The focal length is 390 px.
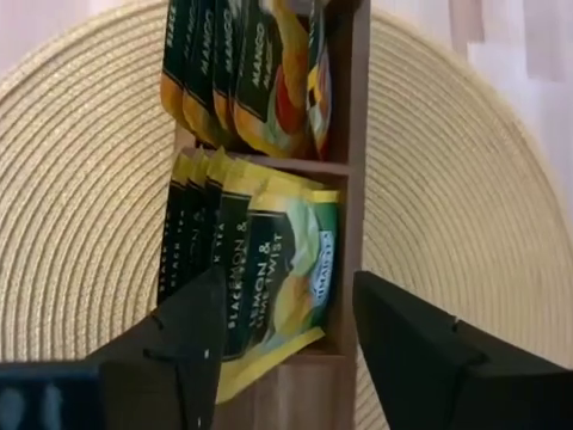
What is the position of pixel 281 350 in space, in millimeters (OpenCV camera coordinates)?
(-2, 48, 137)

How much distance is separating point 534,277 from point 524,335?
0.114 ft

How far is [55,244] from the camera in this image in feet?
0.565

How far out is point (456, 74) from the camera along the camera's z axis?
240mm

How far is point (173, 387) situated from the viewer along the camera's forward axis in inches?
2.31

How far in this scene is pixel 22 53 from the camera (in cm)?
17.7

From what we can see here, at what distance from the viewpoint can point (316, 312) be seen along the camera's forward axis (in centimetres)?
15.4

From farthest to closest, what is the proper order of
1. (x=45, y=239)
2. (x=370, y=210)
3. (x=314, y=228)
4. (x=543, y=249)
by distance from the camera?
(x=543, y=249), (x=370, y=210), (x=45, y=239), (x=314, y=228)

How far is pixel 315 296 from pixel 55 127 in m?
0.145

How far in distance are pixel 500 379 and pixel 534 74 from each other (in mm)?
265

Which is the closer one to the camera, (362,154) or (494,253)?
(362,154)

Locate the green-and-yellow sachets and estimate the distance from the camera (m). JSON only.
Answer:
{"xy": [263, 269], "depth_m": 0.123}

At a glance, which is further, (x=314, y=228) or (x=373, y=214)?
(x=373, y=214)

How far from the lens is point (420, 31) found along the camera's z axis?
0.235 metres

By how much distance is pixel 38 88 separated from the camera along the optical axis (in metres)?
0.177

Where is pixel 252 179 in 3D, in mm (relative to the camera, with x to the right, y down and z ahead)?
(-11, -11, 124)

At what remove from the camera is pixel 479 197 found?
0.236 metres

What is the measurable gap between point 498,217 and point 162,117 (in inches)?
7.90
